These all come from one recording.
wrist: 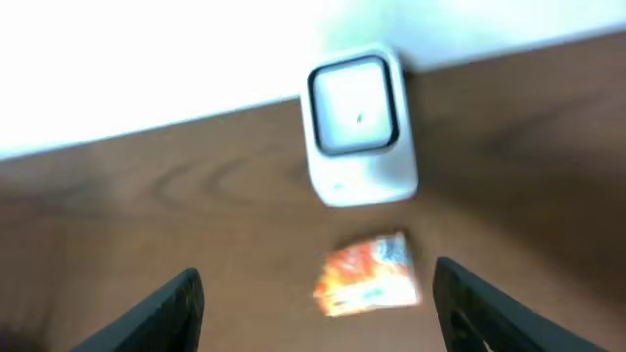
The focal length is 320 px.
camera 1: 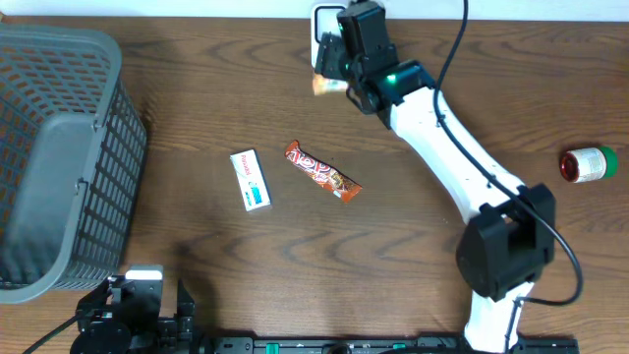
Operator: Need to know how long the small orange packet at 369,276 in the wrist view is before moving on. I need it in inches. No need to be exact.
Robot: My estimate is 4 inches.
